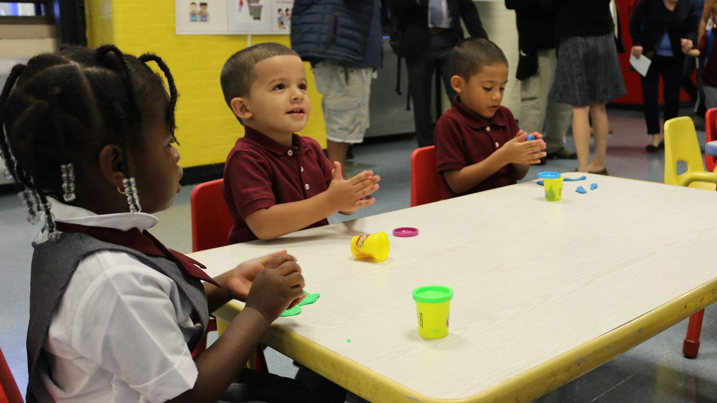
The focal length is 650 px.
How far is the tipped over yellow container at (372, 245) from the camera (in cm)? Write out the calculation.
Endpoints: (350, 247), (389, 247)
True span ≈ 8.0 cm
Apparent span = 389 - 350 = 39 px
Distance from the camera = focal length × true span / apparent span = 650 × 8.0 / 39 = 133.3 cm
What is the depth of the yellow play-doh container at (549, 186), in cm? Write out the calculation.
Endpoints: (551, 171), (551, 201)
True span ≈ 8.4 cm
Apparent span = 201 - 171 = 30 px
Distance from the camera = focal length × true span / apparent span = 650 × 8.4 / 30 = 182.0 cm
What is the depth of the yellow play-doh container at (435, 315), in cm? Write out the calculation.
Endpoints: (432, 285), (432, 339)
True span ≈ 7.8 cm
Apparent span = 339 - 285 = 54 px
Distance from the camera = focal length × true span / apparent span = 650 × 7.8 / 54 = 93.9 cm
